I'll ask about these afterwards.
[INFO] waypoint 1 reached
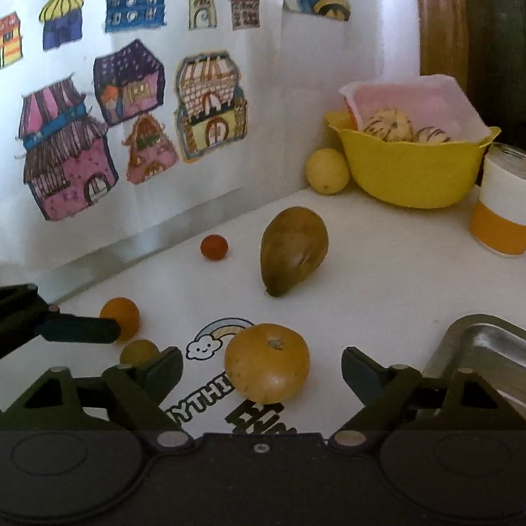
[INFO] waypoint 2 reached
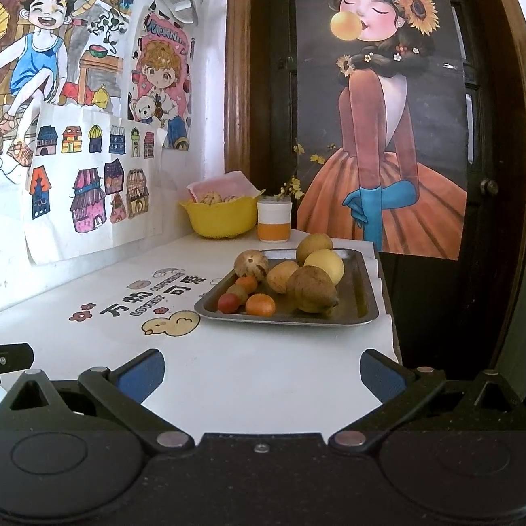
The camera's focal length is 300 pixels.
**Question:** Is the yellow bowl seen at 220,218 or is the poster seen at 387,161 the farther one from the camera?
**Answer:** poster

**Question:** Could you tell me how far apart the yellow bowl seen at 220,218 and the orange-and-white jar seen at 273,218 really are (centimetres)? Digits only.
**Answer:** 12.3

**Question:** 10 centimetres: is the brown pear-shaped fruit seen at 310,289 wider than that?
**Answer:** No.

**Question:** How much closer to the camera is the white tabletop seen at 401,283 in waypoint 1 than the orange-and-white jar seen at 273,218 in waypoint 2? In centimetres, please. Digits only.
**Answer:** 45.0

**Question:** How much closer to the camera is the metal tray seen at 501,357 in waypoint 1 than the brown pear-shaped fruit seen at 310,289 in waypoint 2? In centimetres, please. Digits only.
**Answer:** 15.5

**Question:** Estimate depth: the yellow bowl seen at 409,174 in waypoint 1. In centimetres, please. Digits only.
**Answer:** 26.9

